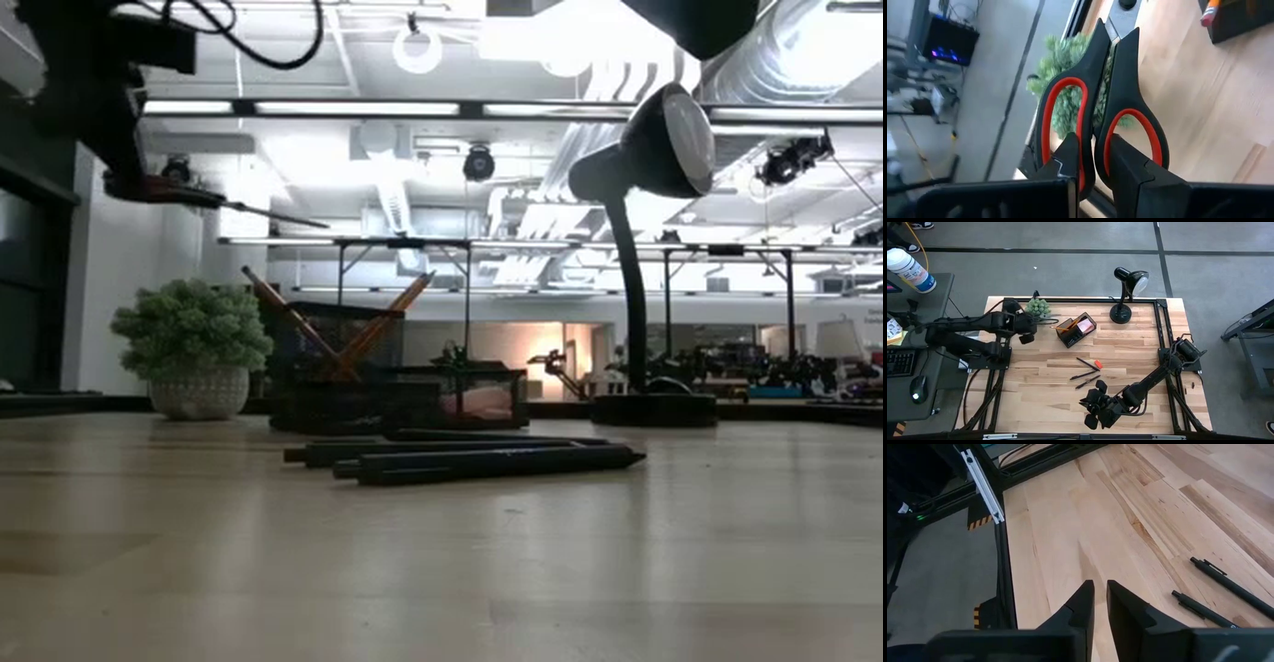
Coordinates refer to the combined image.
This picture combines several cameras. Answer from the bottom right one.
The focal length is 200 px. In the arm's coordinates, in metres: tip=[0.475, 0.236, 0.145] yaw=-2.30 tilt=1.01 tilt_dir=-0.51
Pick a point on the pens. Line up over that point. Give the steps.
Pens: at (1222, 580)
Where the gripper would land: (1134, 639)
Offset right in the picture ~ 0.109 m
Offset up in the picture ~ 0.058 m
Picture right, in the arm's axes = (cos(yaw), sin(yaw)) = (cos(-2.30), sin(-2.30)) = (-0.666, -0.746)
Picture up, in the arm's axes = (-sin(yaw), cos(yaw)) = (0.746, -0.666)
Move = offset right * picture right + offset up * picture up = 0.109 * (-0.666, -0.746) + 0.058 * (0.746, -0.666) = (-0.029, -0.120) m
Goal = tip + move = (0.475, 0.236) + (-0.029, -0.120) = (0.446, 0.116) m
Length of the move = sqrt((-0.029)**2 + (-0.120)**2) = 0.123 m
Lined up before moving (within 0.02 m)? 0.123 >= 0.02, so no
